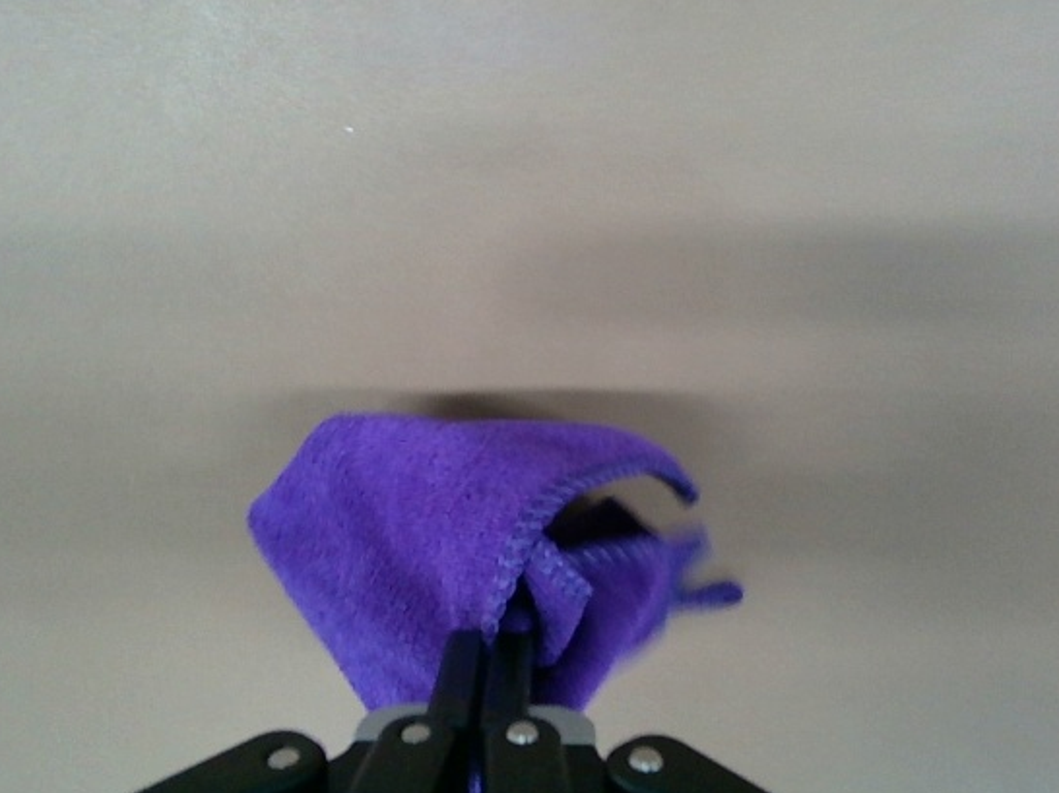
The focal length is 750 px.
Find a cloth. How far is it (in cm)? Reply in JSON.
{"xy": [406, 528], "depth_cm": 17.9}
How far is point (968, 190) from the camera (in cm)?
23.5
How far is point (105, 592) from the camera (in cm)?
29.5
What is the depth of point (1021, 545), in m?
0.277
